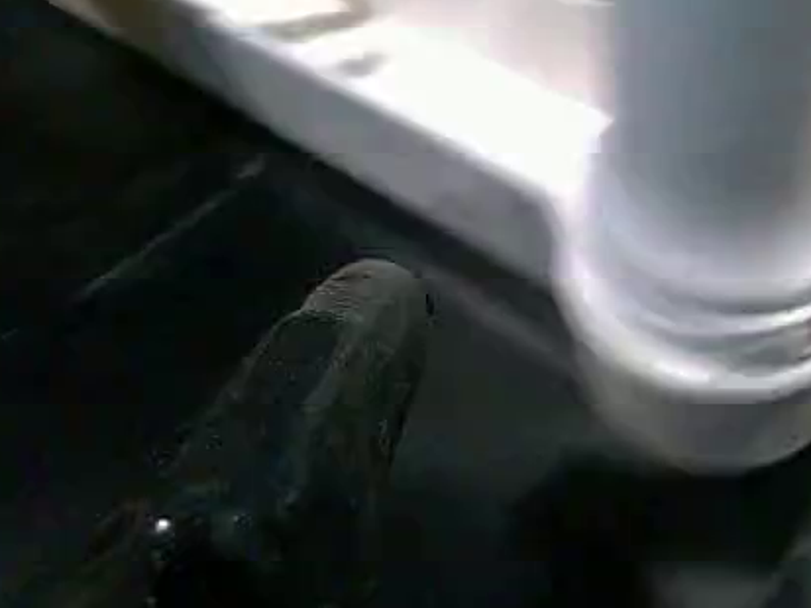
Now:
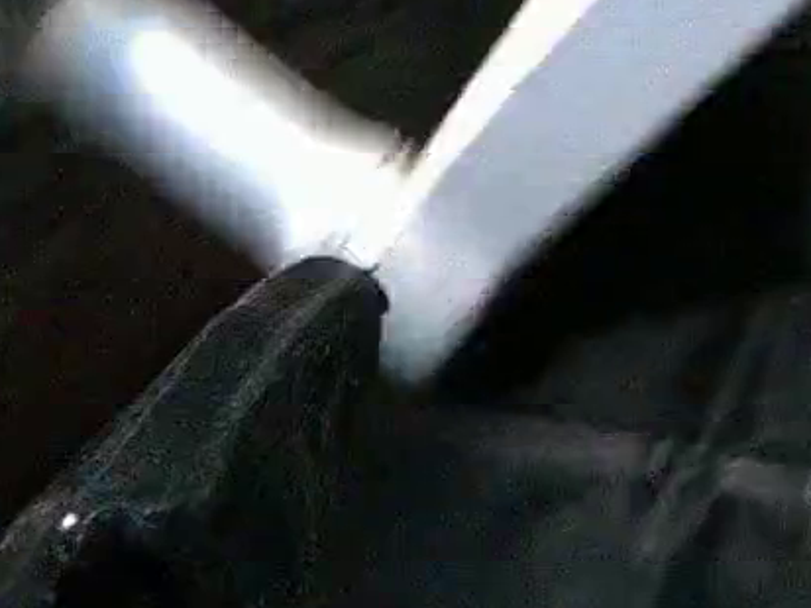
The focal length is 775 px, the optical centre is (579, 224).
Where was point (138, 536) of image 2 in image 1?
on the gripper
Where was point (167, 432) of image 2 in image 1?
on the gripper
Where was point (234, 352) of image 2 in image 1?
on the gripper
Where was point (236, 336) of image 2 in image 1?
on the gripper
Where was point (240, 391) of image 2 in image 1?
on the gripper
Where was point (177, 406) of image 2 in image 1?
on the gripper
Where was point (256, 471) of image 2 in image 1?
on the gripper
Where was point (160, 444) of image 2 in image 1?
on the gripper
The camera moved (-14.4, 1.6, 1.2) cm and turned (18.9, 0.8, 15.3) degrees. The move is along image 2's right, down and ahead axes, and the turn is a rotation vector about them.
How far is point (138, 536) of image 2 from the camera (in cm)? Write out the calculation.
Match in image 1: it moves with the camera, so can't triangulate
Depth ≈ 5.4 cm
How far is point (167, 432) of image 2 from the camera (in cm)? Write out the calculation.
Match in image 1: it moves with the camera, so can't triangulate
Depth ≈ 6.3 cm
